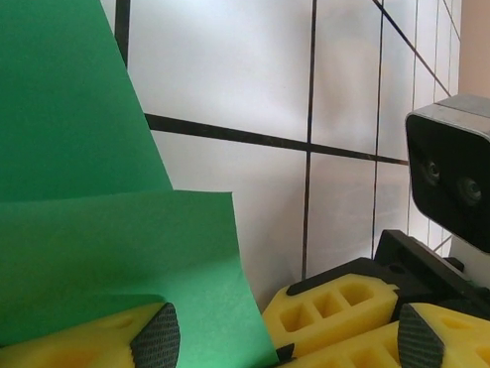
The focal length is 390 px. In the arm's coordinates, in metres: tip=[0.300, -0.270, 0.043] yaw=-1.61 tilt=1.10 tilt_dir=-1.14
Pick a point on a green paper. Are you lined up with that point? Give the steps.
Green paper: pixel (56, 136)
Where the gripper would land if lowered straight down: (229, 307)
Error right in the picture ≈ -0.035 m
Error up in the picture ≈ 0.044 m
Picture right, in the arm's axes = (cos(yaw), sin(yaw)) = (cos(-1.61), sin(-1.61)) = (-0.039, -0.999)
Picture up, in the arm's axes = (-sin(yaw), cos(yaw)) = (0.999, -0.039)
Move = error right * picture right + error up * picture up = -0.035 * (-0.039, -0.999) + 0.044 * (0.999, -0.039) = (0.045, 0.033) m
New position = tip + move = (0.300, -0.270) + (0.045, 0.033) = (0.345, -0.237) m
Distance to move = sqrt(0.045^2 + 0.033^2) = 0.056 m
Lined up (within 0.02 m)? 0.056 >= 0.02, so no
